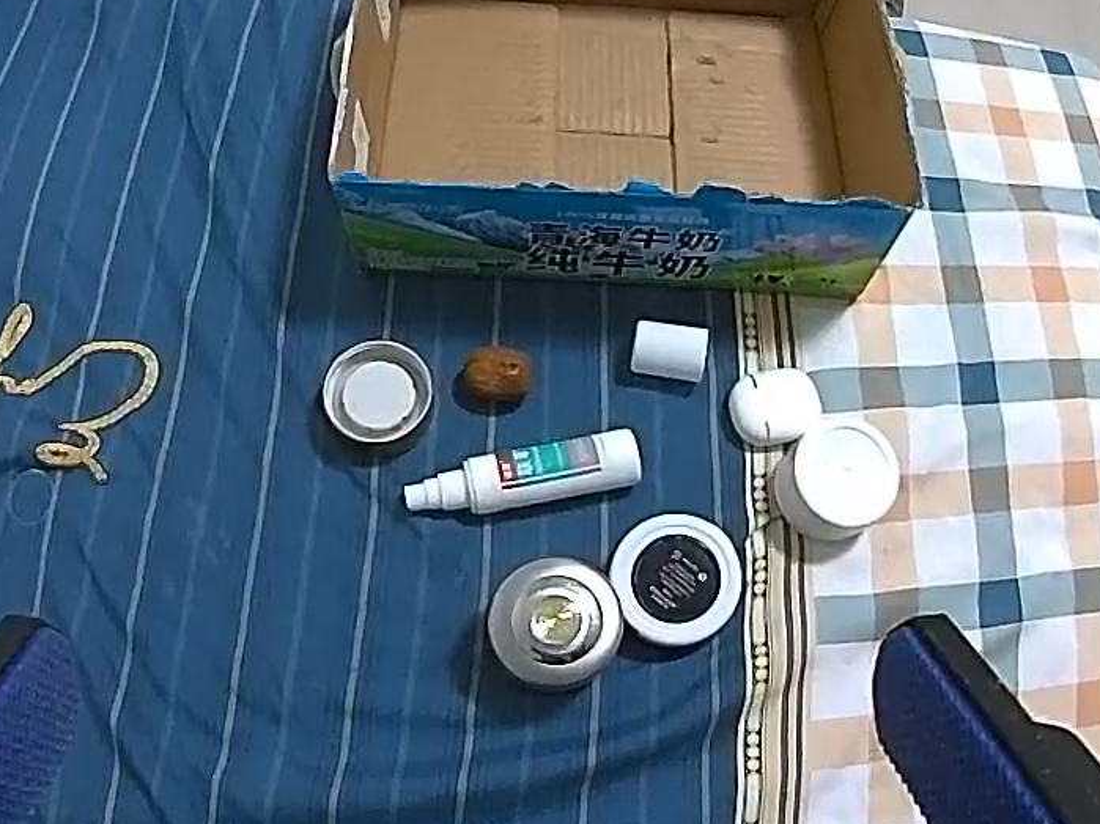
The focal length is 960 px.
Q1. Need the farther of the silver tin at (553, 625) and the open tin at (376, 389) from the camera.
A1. open tin

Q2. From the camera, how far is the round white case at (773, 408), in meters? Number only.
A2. 0.540

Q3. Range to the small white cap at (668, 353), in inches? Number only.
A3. 21.6

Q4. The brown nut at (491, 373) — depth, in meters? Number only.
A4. 0.541

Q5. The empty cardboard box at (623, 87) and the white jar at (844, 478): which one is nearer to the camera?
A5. white jar

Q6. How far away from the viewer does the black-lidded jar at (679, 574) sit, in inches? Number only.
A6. 19.3

